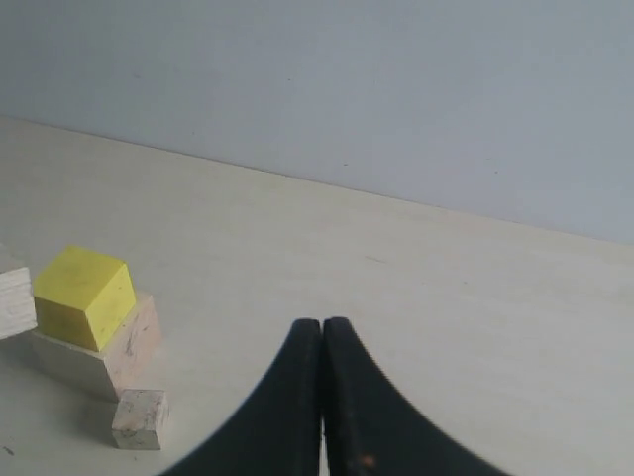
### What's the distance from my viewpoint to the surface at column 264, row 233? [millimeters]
Approximately 681 mm.

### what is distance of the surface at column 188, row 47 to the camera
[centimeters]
Roughly 68.6 cm.

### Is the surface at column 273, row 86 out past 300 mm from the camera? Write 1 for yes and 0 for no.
1

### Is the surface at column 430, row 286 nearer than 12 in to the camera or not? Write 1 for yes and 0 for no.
0

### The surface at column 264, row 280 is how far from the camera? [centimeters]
Roughly 61.8 cm.

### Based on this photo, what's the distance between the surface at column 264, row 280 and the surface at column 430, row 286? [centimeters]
About 21.3 cm, straight-line.

